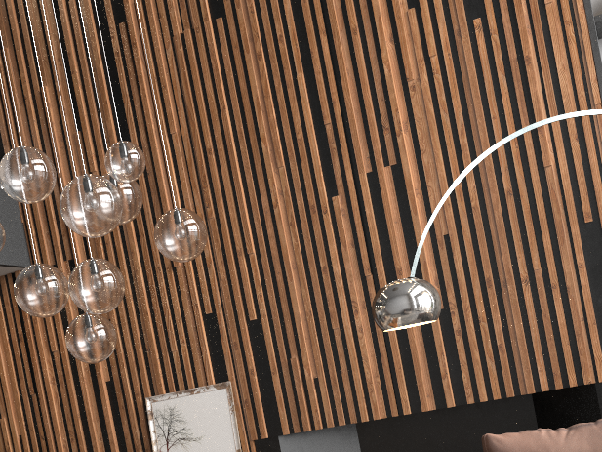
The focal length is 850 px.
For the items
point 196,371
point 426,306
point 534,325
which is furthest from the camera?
point 196,371

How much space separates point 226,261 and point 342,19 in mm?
1763

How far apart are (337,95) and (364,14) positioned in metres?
0.52

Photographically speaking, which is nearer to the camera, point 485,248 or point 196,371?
point 485,248

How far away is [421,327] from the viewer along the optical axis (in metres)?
5.57

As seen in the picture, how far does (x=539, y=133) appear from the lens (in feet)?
17.7

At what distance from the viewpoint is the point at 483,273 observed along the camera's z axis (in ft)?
17.9

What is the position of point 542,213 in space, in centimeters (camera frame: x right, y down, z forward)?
(147, -7, 536)

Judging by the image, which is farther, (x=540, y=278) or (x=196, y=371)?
(x=196, y=371)

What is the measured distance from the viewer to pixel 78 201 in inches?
127

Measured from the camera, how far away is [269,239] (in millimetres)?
6022

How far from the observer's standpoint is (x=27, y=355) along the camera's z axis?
265 inches

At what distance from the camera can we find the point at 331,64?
5.97m

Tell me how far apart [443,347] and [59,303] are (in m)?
2.68

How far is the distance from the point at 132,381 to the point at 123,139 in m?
1.79

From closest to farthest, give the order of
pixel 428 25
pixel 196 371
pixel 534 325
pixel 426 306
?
pixel 426 306, pixel 534 325, pixel 428 25, pixel 196 371

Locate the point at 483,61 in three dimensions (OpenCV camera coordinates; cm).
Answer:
(112, -98, 561)

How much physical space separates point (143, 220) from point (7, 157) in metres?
3.05

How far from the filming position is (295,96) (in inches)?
239

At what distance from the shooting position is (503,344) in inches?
210

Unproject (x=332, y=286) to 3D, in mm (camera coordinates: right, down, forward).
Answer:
(211, 408, 5834)

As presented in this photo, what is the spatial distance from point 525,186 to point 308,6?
190 cm
